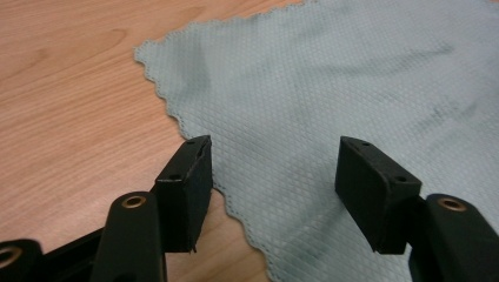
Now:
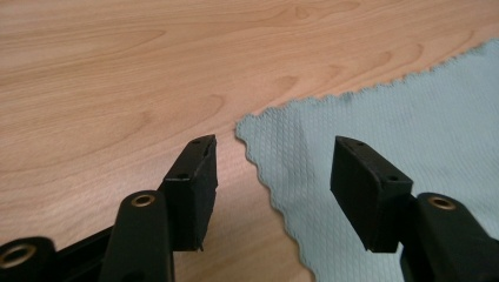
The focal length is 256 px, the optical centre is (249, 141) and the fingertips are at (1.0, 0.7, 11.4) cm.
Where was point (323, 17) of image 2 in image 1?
out of view
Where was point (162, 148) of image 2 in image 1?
[58, 78]
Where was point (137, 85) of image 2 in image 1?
[34, 27]
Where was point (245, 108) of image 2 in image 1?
[147, 37]
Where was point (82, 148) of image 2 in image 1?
out of view
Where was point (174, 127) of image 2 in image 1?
[72, 59]
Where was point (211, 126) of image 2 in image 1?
[110, 55]
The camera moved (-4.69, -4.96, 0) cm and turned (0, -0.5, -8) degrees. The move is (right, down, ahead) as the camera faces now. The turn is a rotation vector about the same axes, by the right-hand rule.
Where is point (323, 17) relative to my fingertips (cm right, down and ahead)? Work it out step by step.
In image 1: out of view, so can't triangulate
Depth by eye ≈ 20.1 cm
Right of the camera = (x − centre x) × depth ÷ focal length = (323 − 249) × 20.1 ÷ 256 = 5.8 cm
Down from the camera = (y − centre y) × depth ÷ focal length = (17 − 141) × 20.1 ÷ 256 = -9.7 cm
From the fingertips = (right, down, depth) − fingertips = (5.8, -9.7, 20.1) − (1.0, 0.7, 11.4) = (4.8, -10.4, 8.7) cm
If I closed now, would that point be between the fingertips? no
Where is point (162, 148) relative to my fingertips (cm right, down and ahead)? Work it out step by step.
In image 1: (58, 78)
Lens distortion: small
Corrected for the turn = (58, 78) rotated by (0, 0.5, 8) degrees = (72, 53)
Parallax in y = 53 − 148 = -95 px
Pixels from centre = 53 − 141 = -88 px
Depth = (focal length × move down − pixels from centre × move ahead) ÷ parallax = (256 × (-4.96) − (-88) × 0) ÷ (-95) = (-1269.76 − 0) ÷ (-95) = -1269.76 ÷ (-95) = 13.4 cm
Right of the camera = (x − centre x) × depth ÷ focal length = (162 − 249) × 13.4 ÷ 256 = -4.6 cm
Down from the camera = (y − centre y) × depth ÷ focal length = (148 − 141) × 13.4 ÷ 256 = 0.4 cm
From the fingertips = (right, down, depth) − fingertips = (-4.6, 0.4, 13.4) − (1.0, 0.7, 11.4) = (-5.6, -0.3, 2.0) cm
If I closed now, would that point be between the fingertips? no
